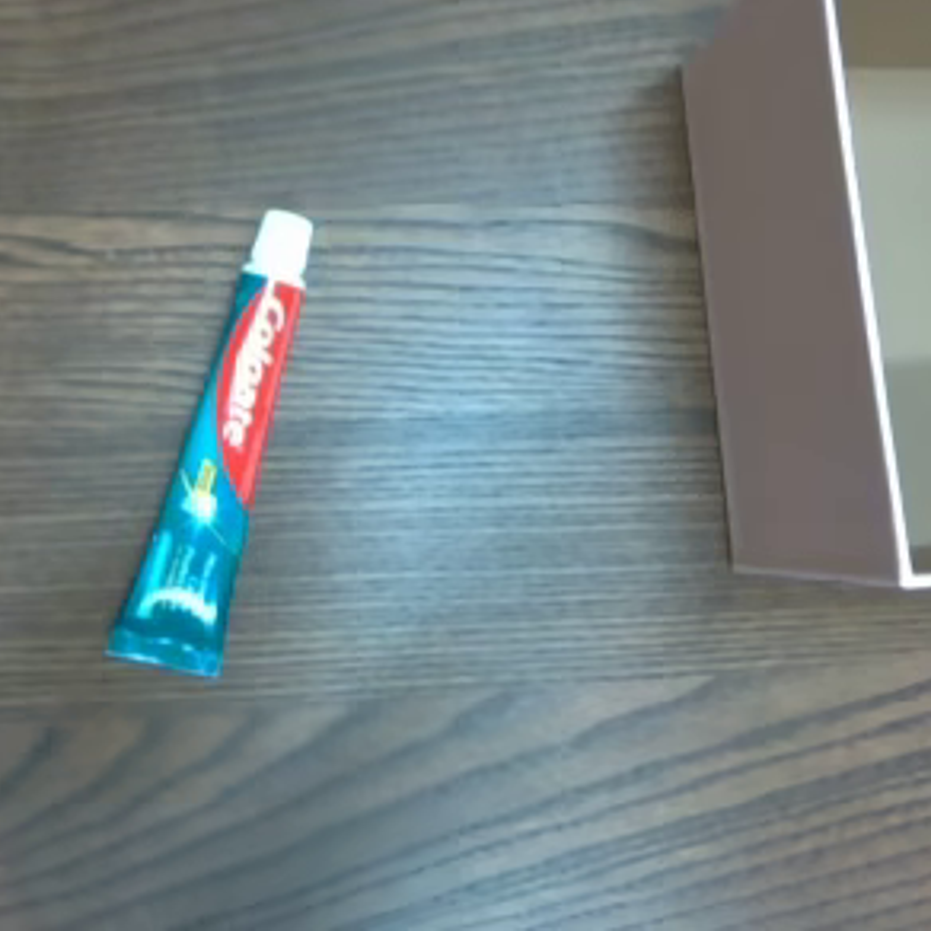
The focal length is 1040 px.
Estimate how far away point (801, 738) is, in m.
0.348
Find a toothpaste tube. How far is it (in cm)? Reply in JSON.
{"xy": [173, 616], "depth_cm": 31.3}
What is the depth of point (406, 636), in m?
0.334
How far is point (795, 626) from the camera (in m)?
0.354
